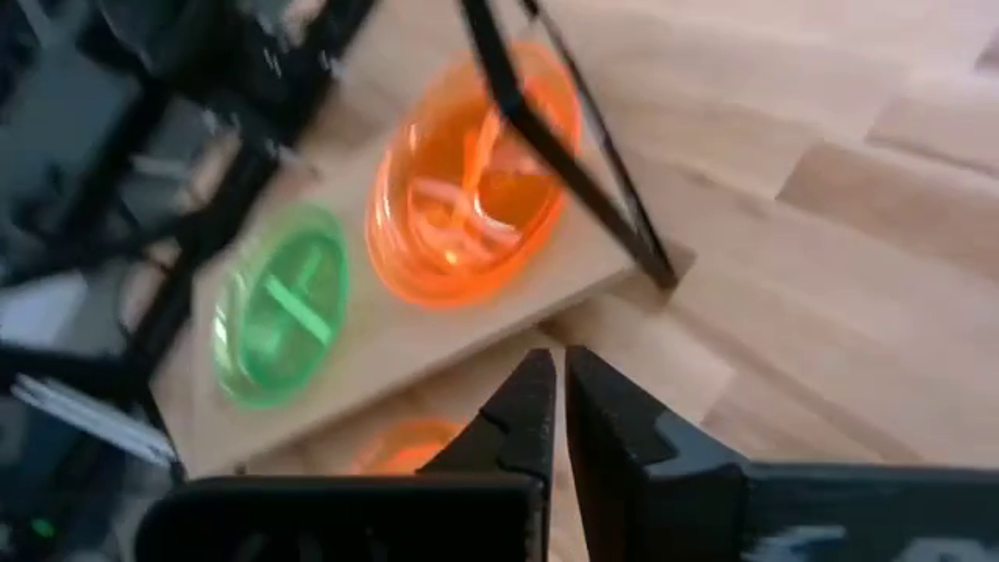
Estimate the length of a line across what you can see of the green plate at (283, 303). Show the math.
True span: about 15.6 cm
Edge pixels: (235, 401), (329, 214)
Span in the image = sqrt((329 - 235)^2 + (401 - 214)^2) = 209 px
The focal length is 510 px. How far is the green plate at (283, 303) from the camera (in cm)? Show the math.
Distance from the camera = focal length * true span / span in the image = 510 * 15.6 / 209 = 38.1 cm
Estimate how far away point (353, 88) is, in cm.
51.5
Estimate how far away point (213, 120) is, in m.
0.666
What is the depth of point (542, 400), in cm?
7.8
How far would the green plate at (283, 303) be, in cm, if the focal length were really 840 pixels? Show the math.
Distance from the camera = focal length * true span / span in the image = 840 * 15.6 / 209 = 62.7 cm
